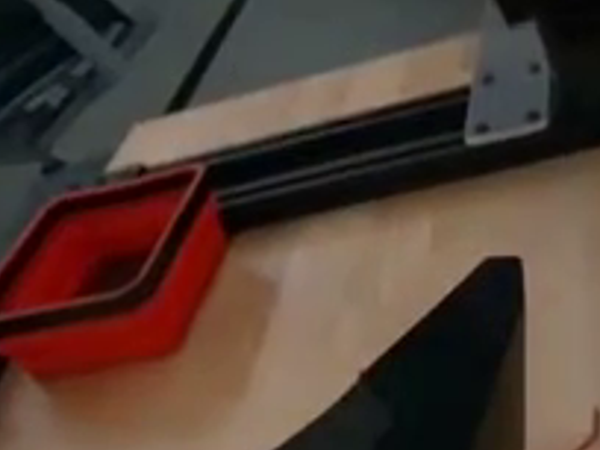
The camera depth at the spot at <130, 101> is 2.97 m.
The distance between the camera and the spot at <127, 92> comes out to 3.03 m.
The spot at <225, 210> and the spot at <316, 60> differ in depth, and the closer of them is the spot at <225, 210>.
The spot at <225, 210> lies at a distance from the spot at <127, 92> of about 2.50 m.
Comparing the spot at <60, 157> with the spot at <580, 195>, the object at greater depth is the spot at <60, 157>.
The estimated depth of the spot at <242, 372> from the camera is 0.50 m.
The 3D distance between the spot at <130, 101> and the spot at <60, 157> comes to 0.60 m.
